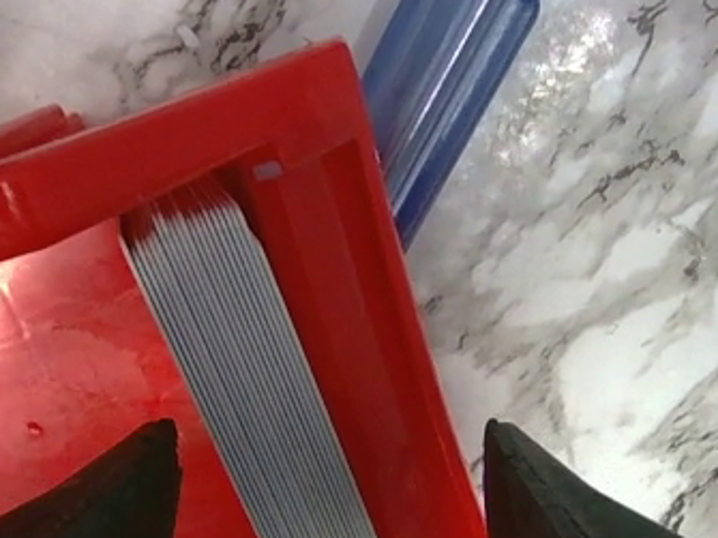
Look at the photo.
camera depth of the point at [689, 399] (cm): 19.6
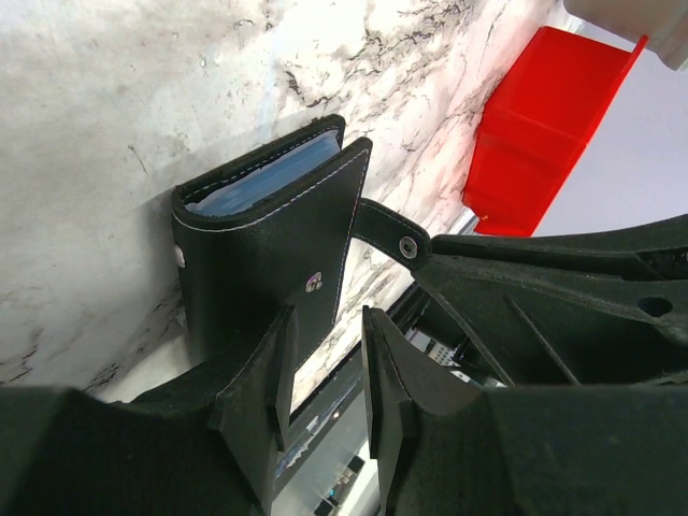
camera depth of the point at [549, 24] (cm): 37.0
